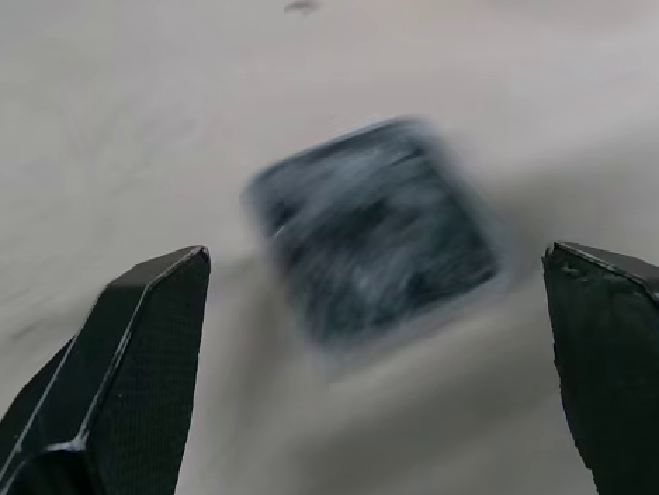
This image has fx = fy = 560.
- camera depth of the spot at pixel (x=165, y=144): 14.5 cm.
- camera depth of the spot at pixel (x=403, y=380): 11.3 cm.
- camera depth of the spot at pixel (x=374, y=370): 11.5 cm.
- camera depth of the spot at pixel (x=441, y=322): 11.8 cm.
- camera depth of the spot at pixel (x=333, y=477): 10.3 cm.
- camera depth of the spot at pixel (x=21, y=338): 12.2 cm.
